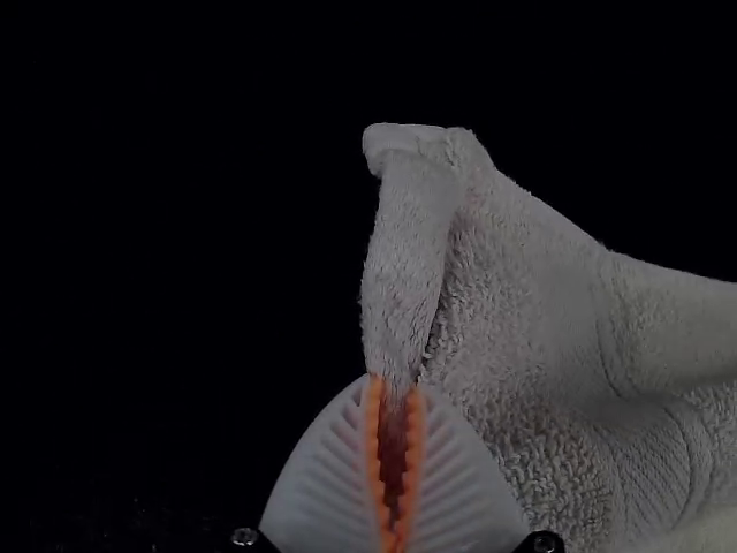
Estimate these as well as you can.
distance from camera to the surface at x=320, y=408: 7.5 inches
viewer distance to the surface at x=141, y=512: 6.7 inches
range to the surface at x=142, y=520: 6.7 inches
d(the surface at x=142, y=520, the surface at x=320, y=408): 2.7 inches
